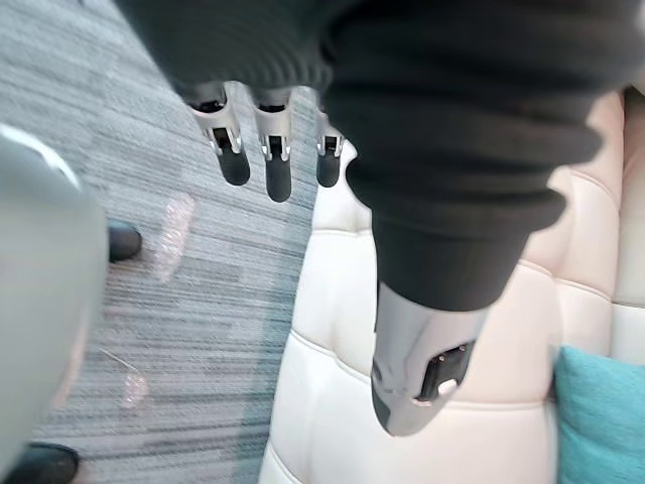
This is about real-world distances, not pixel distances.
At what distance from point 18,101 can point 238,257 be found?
0.402 metres

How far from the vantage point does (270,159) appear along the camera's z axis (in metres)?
0.172

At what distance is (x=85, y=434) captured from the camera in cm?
48.4

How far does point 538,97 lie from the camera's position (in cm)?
4.6

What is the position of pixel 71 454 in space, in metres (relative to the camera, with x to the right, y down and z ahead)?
(-0.408, 0.323, 0.475)

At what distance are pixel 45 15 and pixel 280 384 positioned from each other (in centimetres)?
71.8

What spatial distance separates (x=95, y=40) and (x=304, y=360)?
0.631 m

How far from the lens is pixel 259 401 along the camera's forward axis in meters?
0.642

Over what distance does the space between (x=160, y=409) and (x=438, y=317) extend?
645 mm

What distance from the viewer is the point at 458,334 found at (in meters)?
0.066

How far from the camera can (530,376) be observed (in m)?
0.408

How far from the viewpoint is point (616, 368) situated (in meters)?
0.408

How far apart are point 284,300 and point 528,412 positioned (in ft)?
1.522

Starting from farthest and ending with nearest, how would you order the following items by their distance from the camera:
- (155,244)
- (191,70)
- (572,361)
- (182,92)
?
(155,244) → (572,361) → (182,92) → (191,70)

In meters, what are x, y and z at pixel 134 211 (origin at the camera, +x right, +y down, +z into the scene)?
(-0.335, -0.065, 0.525)

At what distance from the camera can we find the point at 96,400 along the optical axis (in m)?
0.494

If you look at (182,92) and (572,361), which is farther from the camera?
(572,361)

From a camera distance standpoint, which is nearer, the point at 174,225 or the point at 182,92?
the point at 182,92

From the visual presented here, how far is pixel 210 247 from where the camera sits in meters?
0.588

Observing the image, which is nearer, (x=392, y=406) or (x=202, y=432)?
(x=392, y=406)

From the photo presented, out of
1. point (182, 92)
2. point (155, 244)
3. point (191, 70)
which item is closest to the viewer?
point (191, 70)

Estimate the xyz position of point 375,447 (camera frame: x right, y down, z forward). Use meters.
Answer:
(0.053, 0.232, 0.357)

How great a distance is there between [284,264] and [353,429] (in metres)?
0.366
